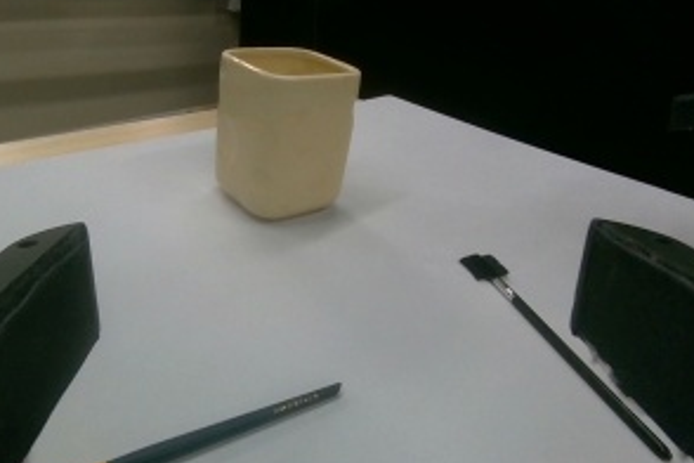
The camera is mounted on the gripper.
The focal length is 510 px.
| the cup at (289, 88) width (real) (centimeters) | 9.7 |
